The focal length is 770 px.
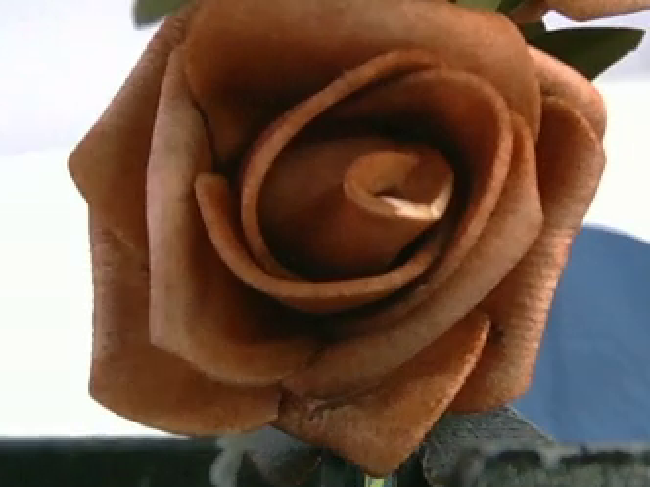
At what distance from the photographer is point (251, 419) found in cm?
8.4

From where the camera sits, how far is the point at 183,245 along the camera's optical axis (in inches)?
2.78

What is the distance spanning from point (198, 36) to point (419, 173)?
0.023 m

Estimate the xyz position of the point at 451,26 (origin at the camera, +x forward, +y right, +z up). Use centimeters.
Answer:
(6.8, 1.1, 2.0)

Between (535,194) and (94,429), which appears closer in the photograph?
(535,194)

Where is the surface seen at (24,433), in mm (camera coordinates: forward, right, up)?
(652, -244, -154)

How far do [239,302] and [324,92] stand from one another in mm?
21

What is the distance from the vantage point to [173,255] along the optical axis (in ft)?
0.232

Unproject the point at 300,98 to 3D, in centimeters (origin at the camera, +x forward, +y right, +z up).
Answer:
(7.1, -0.2, 1.3)

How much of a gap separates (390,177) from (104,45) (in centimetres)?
77.5

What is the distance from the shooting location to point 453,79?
0.067 m

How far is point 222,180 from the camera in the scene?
2.79 inches

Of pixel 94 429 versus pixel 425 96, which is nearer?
pixel 425 96

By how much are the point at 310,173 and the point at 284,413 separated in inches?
1.14

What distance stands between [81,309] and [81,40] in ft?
0.870

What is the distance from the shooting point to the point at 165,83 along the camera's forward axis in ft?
0.235

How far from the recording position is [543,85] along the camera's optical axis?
0.074 meters

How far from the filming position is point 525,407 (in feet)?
2.314

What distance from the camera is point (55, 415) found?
2.181 ft

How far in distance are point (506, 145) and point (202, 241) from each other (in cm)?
2.9
